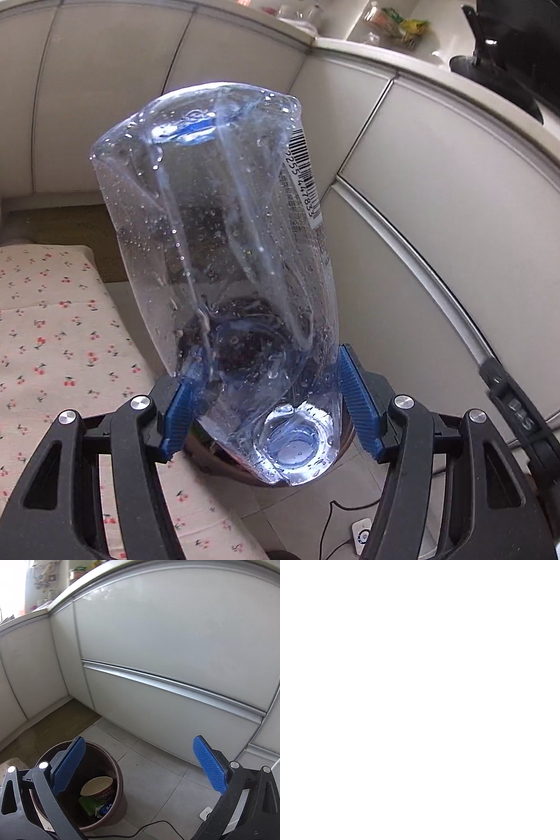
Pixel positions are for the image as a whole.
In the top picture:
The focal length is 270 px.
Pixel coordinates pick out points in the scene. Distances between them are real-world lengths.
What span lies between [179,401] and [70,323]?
10.89 inches

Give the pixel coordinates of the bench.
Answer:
[19,327]

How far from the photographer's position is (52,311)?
0.792ft

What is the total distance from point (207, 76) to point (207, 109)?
774mm

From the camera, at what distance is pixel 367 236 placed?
57.4 centimetres

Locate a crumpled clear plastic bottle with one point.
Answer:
(222,267)

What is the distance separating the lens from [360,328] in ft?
1.974

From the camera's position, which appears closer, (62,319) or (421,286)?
(62,319)

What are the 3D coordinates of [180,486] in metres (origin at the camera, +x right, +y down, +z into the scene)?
(-0.096, 0.202, 0.188)

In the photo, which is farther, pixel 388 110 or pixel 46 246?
pixel 388 110

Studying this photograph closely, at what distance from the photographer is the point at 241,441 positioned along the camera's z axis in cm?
10.2

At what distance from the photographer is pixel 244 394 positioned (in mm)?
102

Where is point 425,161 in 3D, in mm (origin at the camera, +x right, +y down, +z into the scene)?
(293, -238, 437)

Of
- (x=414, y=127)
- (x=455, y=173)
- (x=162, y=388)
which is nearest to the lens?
(x=162, y=388)

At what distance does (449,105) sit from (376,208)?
295 mm

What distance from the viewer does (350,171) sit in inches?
23.45

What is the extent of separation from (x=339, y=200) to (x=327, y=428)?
60.3cm

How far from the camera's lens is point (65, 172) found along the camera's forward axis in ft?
1.902

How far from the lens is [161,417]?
0.228 feet
